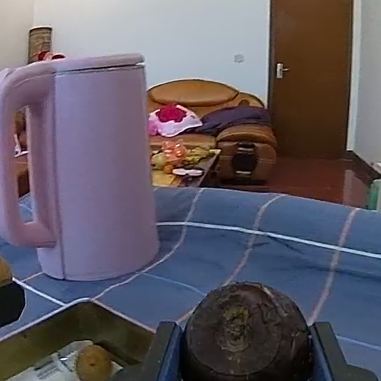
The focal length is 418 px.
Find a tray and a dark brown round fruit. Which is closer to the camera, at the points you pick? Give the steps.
Tray: pixel (74, 325), depth ≈ 27.1 cm
Dark brown round fruit: pixel (247, 356), depth ≈ 10.5 cm
Comparison: 10.5 < 27.1
Closer: dark brown round fruit
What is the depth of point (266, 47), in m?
3.987
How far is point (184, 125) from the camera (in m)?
3.353
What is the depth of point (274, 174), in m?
3.726
